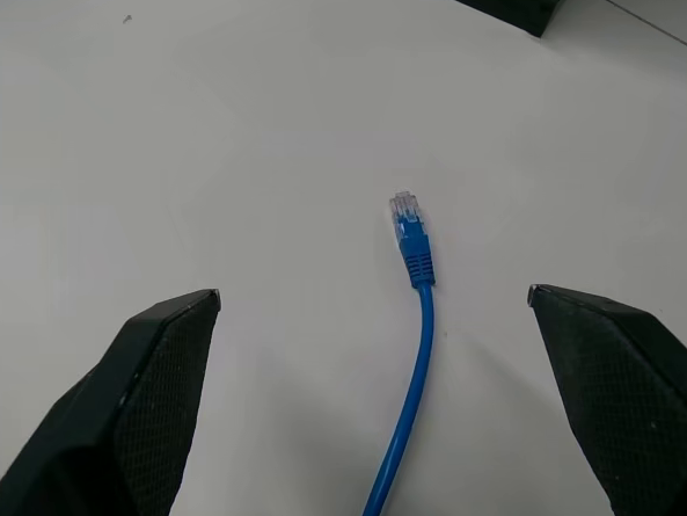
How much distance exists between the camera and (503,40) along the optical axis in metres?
0.26

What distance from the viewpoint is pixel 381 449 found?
0.15m

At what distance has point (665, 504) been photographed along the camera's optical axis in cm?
6.2

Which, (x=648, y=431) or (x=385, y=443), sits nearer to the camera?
(x=648, y=431)

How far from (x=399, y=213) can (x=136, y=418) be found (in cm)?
14.3

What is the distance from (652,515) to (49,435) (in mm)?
82

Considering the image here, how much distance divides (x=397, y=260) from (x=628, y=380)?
0.390 ft

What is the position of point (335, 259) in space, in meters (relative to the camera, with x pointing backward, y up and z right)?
(-0.184, -0.001, -0.003)

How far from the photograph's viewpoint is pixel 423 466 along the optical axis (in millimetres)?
142

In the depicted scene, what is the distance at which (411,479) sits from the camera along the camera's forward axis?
140 mm

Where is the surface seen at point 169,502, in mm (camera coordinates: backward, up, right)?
(-72, -40, -28)

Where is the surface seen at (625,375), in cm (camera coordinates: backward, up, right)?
(-7.0, -1.8, 4.3)

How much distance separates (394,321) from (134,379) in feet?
0.39

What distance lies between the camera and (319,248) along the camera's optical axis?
0.19 meters

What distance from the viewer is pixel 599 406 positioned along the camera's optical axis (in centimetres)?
7.7

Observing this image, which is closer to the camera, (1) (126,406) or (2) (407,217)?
(1) (126,406)

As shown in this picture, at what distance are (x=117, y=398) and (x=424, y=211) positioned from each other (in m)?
0.15

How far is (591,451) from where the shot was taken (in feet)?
0.26

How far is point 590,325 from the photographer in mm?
80

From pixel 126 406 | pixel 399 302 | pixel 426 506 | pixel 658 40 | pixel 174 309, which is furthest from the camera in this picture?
pixel 658 40

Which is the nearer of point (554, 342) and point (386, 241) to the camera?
point (554, 342)

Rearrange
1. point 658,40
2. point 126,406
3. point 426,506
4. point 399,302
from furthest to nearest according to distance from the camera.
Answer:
point 658,40 > point 399,302 > point 426,506 > point 126,406
